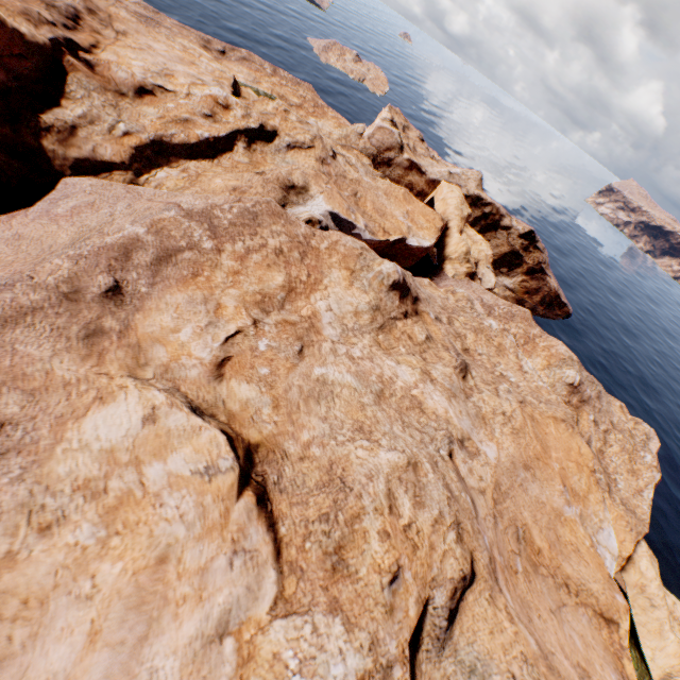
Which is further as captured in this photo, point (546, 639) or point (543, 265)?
point (543, 265)

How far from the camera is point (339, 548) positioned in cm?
1351

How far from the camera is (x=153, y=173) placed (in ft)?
89.6

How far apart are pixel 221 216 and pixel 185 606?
67.7 feet

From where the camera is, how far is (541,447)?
23.4 metres

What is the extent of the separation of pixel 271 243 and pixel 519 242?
54.6 m

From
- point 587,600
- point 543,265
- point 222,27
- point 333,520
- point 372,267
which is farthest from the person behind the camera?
point 222,27

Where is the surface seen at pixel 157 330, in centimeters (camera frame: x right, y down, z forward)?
(-911, -45, 1700)

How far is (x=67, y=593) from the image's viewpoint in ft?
32.7

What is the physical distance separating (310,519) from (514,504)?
13.6m

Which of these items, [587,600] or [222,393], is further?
[587,600]

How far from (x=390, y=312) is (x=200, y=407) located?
52.0 ft

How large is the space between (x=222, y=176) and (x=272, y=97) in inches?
1178

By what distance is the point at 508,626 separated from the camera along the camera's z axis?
14.9m

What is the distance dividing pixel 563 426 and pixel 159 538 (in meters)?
26.8

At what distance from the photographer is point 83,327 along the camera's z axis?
14906 mm

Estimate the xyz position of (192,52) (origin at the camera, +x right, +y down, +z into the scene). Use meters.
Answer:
(-17.30, -33.79, 39.97)

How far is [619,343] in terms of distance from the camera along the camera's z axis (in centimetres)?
7538

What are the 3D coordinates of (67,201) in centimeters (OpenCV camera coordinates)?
(-1685, -857, 2102)

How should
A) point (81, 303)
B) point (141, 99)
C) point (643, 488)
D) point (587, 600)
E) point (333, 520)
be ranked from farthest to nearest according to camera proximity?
point (643, 488) → point (141, 99) → point (587, 600) → point (81, 303) → point (333, 520)

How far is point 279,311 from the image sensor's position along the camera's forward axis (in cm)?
2192

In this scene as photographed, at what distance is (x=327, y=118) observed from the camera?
5800 cm

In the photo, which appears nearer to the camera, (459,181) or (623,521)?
(623,521)
